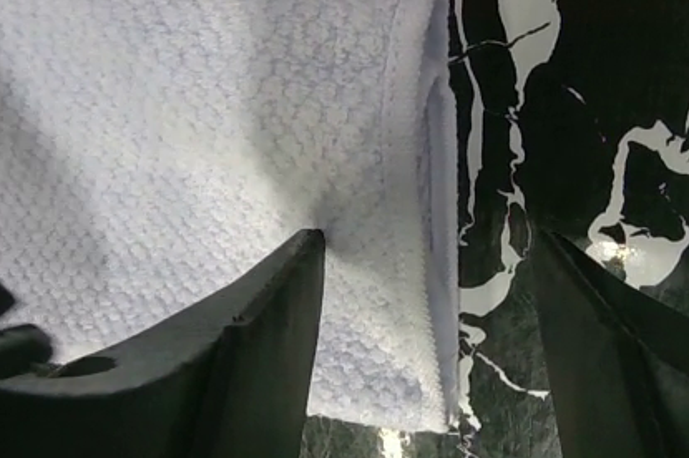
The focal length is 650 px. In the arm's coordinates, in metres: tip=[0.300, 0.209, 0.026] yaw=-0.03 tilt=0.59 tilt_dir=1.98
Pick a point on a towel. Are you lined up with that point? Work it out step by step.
Towel: at (127, 115)
Spot straight below the gripper: (427, 247)
Gap right in the image ≈ -0.071 m
Gap up in the image ≈ 0.029 m
Image right, in the arm's axes = (cos(yaw), sin(yaw)) = (cos(-0.03), sin(-0.03)) = (1.000, -0.030)
Image up, in the arm's axes = (-sin(yaw), cos(yaw)) = (0.030, 1.000)
Move = gap right × image right + gap up × image up = -0.071 × (1.000, -0.030) + 0.029 × (0.030, 1.000) = (-0.070, 0.031) m
Goal = tip + move = (0.300, 0.209) + (-0.070, 0.031) = (0.230, 0.240) m
Length of the move = √((-0.070)² + 0.031²) = 0.077 m
Lined up (within 0.02 m)? 0.077 ≥ 0.02, so no
